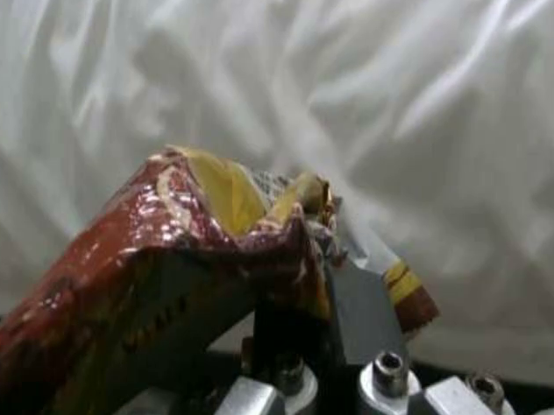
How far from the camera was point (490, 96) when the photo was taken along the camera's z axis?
25.1 cm

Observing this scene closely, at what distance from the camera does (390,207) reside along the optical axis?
282mm

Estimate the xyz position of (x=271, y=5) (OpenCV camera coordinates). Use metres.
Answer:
(-0.004, -0.101, 0.295)

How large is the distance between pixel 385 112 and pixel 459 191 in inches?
2.34

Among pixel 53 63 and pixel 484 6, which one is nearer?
pixel 484 6

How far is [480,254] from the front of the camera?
0.276 meters

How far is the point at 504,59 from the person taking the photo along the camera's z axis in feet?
0.815

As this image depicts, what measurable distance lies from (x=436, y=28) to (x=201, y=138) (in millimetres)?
162

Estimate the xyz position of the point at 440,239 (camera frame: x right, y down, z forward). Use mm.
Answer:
(107, 16, 279)

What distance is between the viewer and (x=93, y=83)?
32.2 cm

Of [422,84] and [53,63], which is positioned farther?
[53,63]

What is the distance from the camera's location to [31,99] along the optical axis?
0.340 metres

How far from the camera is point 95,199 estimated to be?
32.8cm

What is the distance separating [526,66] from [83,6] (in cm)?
29.8

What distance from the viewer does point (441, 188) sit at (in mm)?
271

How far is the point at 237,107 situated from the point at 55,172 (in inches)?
6.11

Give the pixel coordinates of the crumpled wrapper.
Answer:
(142, 275)
